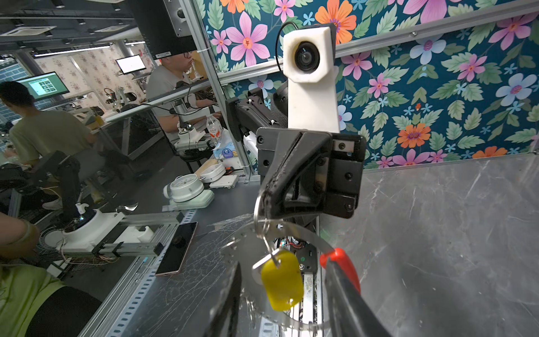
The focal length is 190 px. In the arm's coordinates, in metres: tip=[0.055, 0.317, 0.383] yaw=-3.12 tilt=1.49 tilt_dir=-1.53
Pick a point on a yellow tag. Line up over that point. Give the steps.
Yellow tag: at (281, 280)
Spot straight below the gripper: (283, 279)
Gap right in the image ≈ -0.001 m
Gap up in the image ≈ 0.001 m
Image right, in the arm's axes = (cos(yaw), sin(yaw)) = (cos(-3.12), sin(-3.12)) = (-1.000, -0.022)
Image up, in the arm's axes = (-sin(yaw), cos(yaw)) = (0.022, -1.000)
Move = gap right * image right + gap up * image up = -0.001 * (-1.000, -0.022) + 0.001 * (0.022, -1.000) = (0.001, -0.001) m
Goal = tip + move = (0.055, 0.317) + (0.001, -0.001) = (0.056, 0.316) m
Length of the move = sqrt(0.001^2 + (-0.001)^2) = 0.001 m
Lined up already (within 0.02 m)? 0.001 < 0.02, so yes
